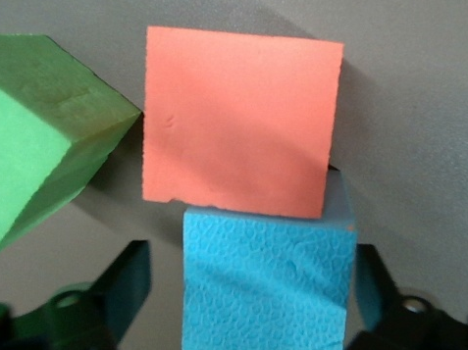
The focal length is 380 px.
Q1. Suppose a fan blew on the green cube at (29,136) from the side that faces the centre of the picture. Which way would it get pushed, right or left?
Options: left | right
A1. left

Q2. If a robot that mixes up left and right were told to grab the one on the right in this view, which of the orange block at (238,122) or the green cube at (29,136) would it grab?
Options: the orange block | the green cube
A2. the green cube

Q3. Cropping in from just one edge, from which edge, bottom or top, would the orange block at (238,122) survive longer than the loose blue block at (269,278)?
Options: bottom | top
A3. bottom

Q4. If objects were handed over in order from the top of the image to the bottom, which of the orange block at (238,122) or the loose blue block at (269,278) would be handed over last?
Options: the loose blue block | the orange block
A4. the loose blue block

